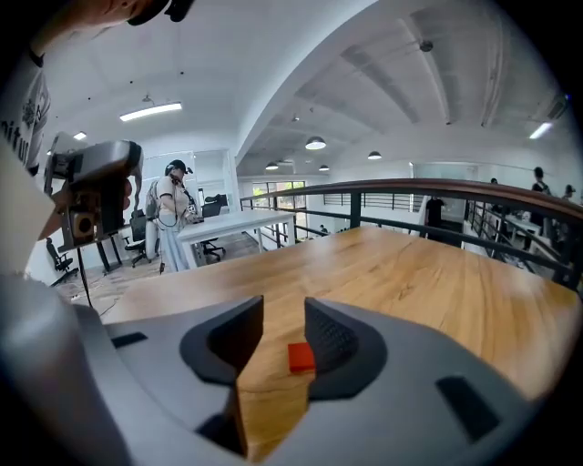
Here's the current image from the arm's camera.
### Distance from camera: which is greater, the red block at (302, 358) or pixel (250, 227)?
The farther one is pixel (250, 227).

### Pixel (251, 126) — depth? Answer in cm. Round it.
That's 191 cm.

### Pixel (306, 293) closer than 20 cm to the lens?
nope

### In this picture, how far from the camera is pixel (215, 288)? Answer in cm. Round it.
Around 27 cm.

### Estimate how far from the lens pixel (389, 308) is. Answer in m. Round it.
Estimated at 0.17 m.

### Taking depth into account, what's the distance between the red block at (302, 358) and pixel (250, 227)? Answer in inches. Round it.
I get 40 in.

